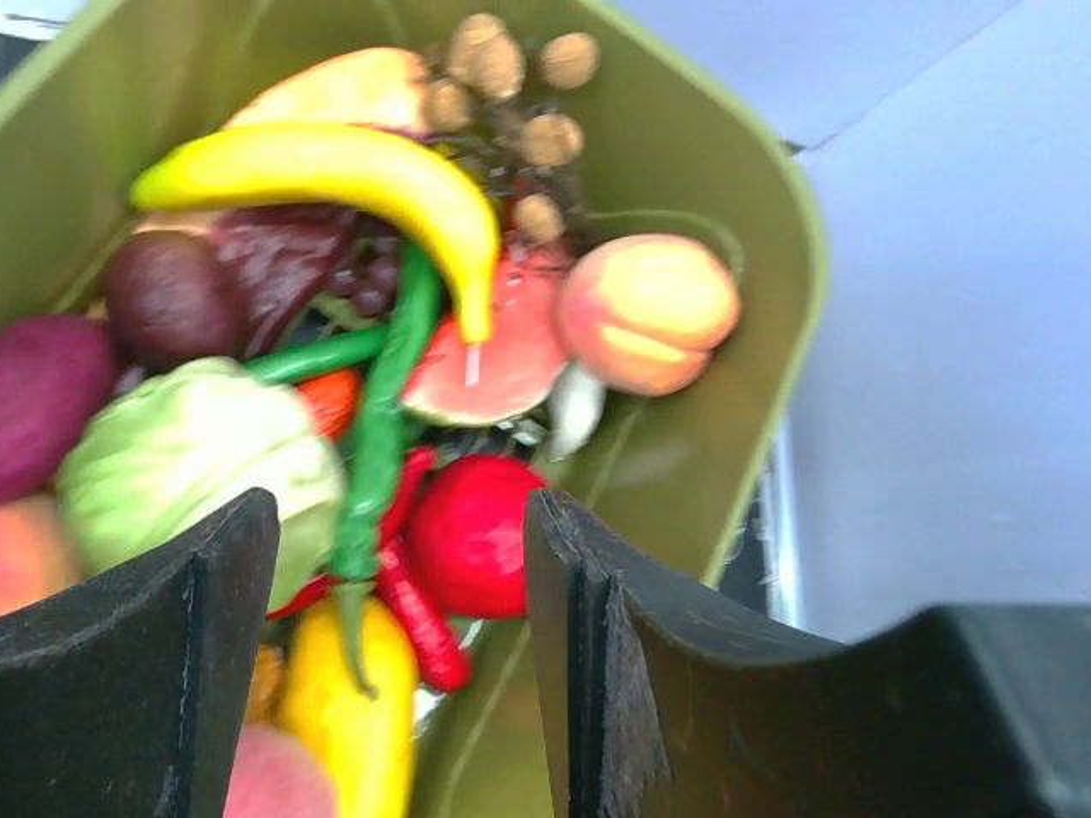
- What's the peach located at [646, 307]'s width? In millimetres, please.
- 70 millimetres.
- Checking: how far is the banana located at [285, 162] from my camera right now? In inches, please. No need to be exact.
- 12 inches.
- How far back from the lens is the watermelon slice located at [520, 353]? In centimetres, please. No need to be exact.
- 34 centimetres.
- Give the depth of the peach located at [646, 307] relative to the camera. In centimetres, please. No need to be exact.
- 30 centimetres.
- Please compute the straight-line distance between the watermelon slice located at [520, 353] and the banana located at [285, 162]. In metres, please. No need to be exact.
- 0.13 metres.
